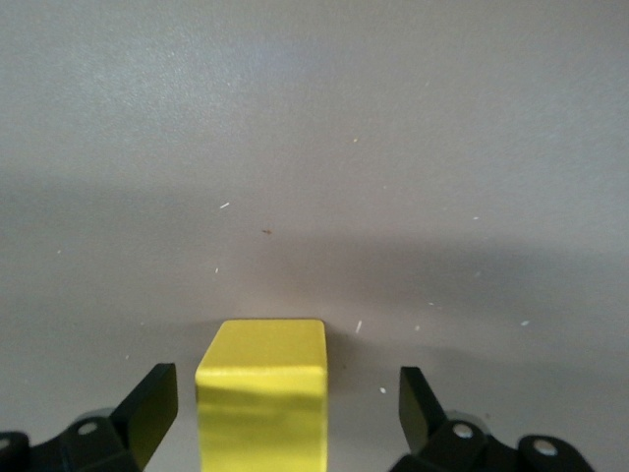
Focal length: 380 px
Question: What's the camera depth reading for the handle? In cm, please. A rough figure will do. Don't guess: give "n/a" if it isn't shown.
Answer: n/a

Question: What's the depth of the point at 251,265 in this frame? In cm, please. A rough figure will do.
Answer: ~18 cm.

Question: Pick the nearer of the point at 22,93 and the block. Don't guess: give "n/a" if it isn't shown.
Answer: The block.

